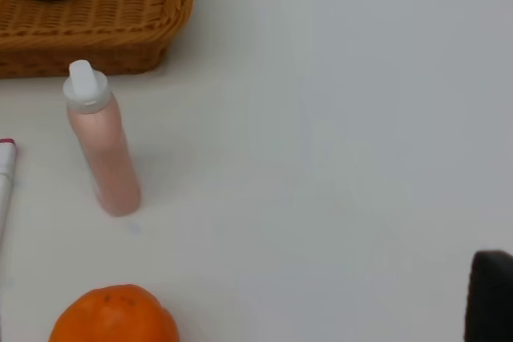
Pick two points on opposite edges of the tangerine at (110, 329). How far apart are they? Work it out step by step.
Real span ≈ 6.9 cm
Endpoints: (53, 329), (177, 329)
Span in pixels = 177 - 53 = 124 px
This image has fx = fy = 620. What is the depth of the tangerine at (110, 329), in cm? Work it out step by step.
Depth = focal length × real span / span in pixels = 620 × 6.9 / 124 = 34.5 cm
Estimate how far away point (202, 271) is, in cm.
41.7
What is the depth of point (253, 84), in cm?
53.4
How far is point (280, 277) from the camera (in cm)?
41.1
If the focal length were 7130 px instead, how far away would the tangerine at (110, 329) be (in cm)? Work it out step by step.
Depth = focal length × real span / span in pixels = 7130 × 6.9 / 124 = 396.8 cm
